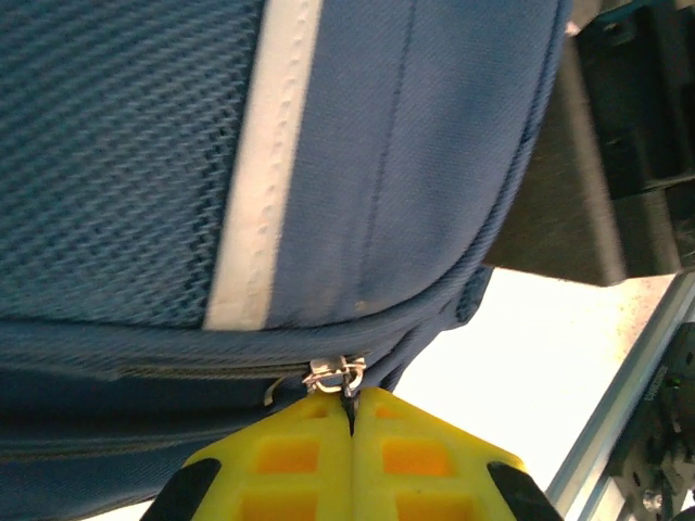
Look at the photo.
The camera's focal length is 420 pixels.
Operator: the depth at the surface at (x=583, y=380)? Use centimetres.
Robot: roughly 30.9 cm
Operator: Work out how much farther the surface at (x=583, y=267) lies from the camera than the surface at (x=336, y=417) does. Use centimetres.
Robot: roughly 2.2 cm
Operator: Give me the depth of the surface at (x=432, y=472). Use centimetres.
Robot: roughly 7.1 cm
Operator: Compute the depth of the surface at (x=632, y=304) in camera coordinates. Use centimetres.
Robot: roughly 37.1 cm
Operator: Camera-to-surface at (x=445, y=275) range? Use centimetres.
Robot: roughly 9.2 cm
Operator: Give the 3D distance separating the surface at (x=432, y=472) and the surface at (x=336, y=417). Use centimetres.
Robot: roughly 1.9 cm
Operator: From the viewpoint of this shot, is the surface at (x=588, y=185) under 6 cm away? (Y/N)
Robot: N
